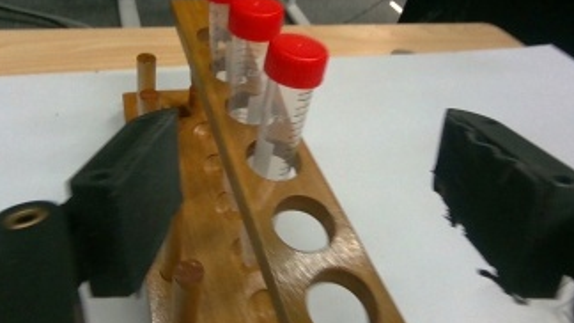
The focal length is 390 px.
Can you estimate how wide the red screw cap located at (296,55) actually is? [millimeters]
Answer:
18
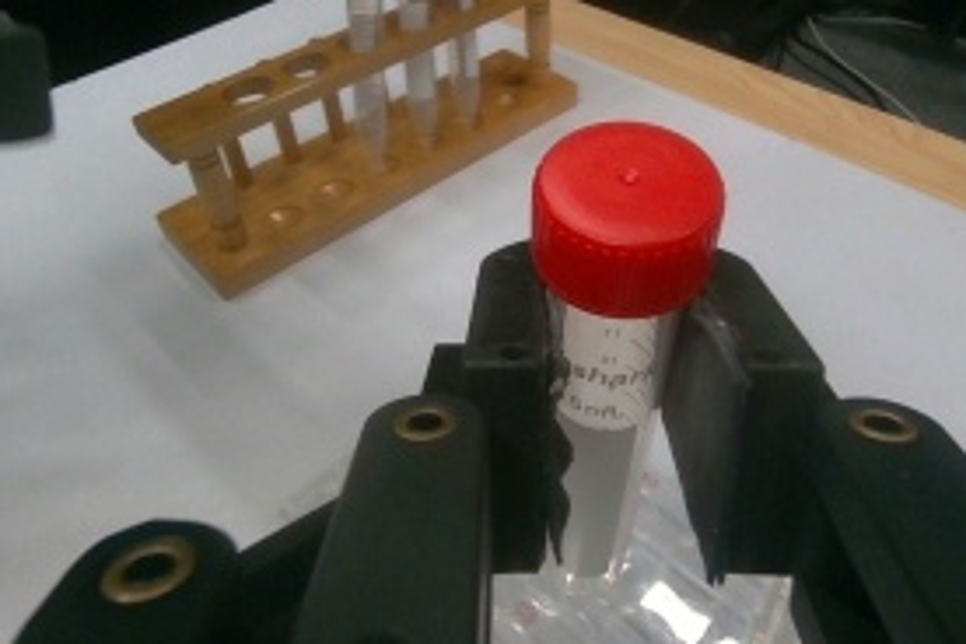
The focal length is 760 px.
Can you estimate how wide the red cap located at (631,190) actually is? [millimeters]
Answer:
16
